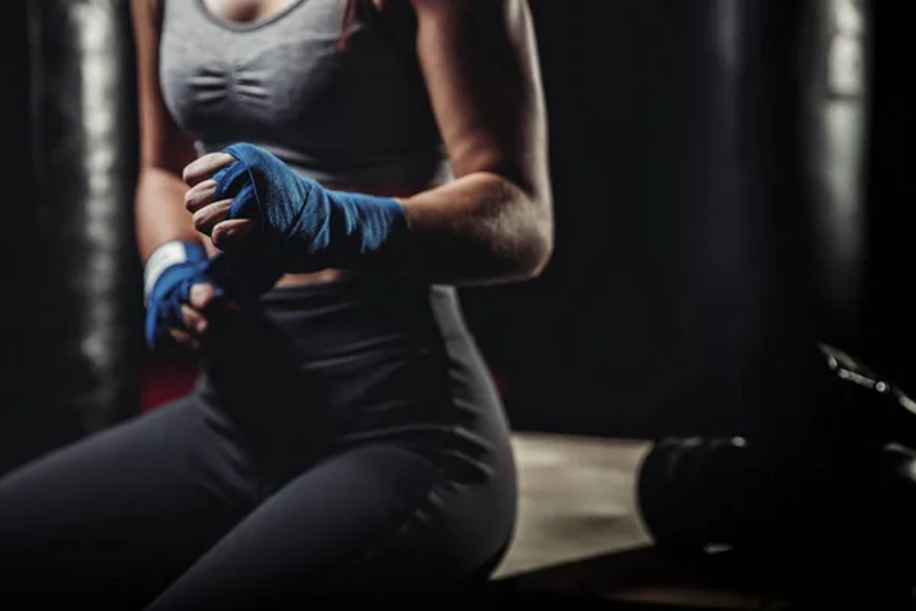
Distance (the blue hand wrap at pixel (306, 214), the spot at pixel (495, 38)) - 25 centimeters
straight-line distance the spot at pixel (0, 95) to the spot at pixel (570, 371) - 79 centimeters
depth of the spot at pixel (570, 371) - 230 centimeters
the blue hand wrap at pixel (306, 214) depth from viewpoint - 158 centimeters
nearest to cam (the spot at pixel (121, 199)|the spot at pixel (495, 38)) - the spot at pixel (495, 38)
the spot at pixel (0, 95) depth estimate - 217 centimeters
